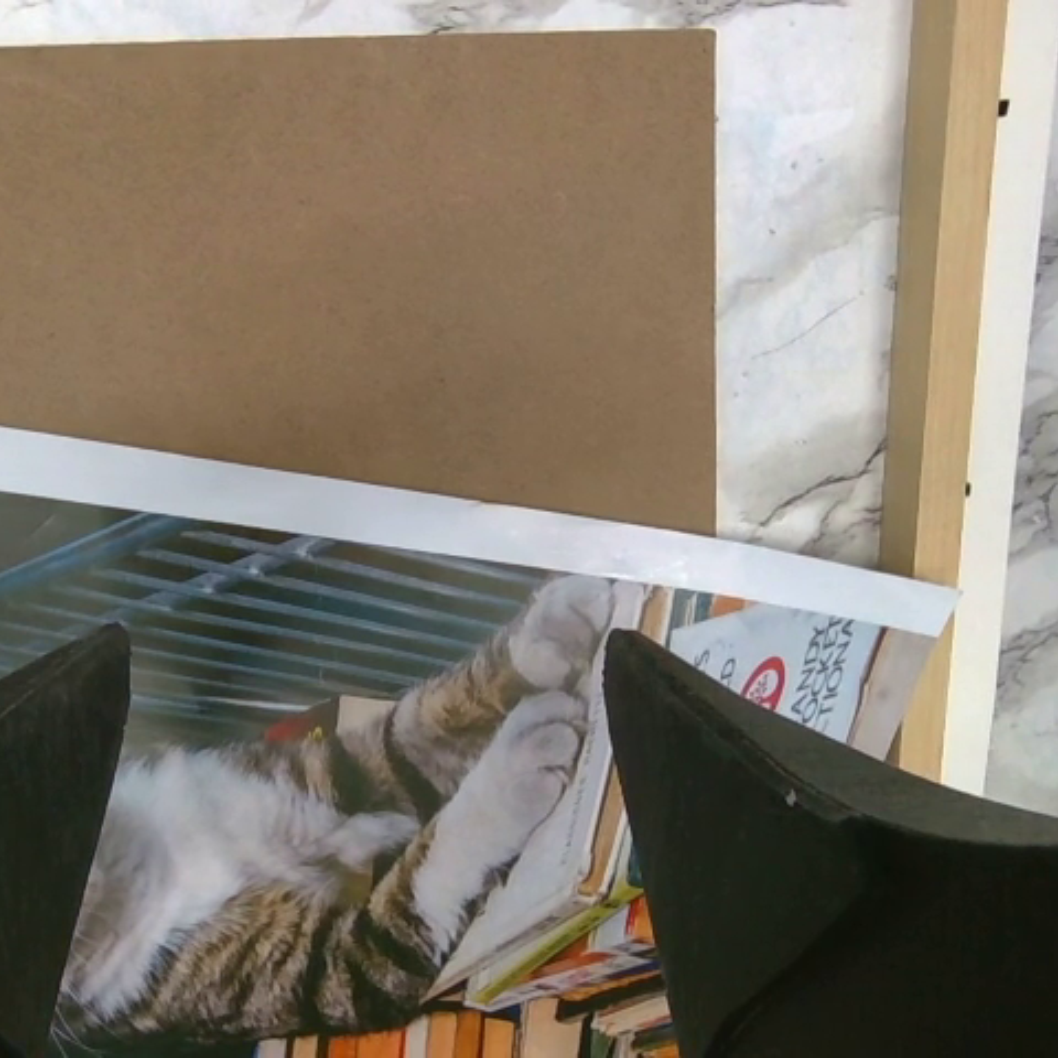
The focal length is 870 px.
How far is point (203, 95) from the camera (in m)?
0.204
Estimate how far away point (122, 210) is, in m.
0.206
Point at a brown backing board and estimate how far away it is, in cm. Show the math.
Pixel: (408, 263)
Edge pixels: (202, 45), (202, 455)
Span in the image = 455 − 45 = 410 px
Physical span ≈ 9.7 cm
Distance = focal length × physical span ÷ span in the image = 870 × 9.7 ÷ 410 = 20.6 cm
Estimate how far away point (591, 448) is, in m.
0.239
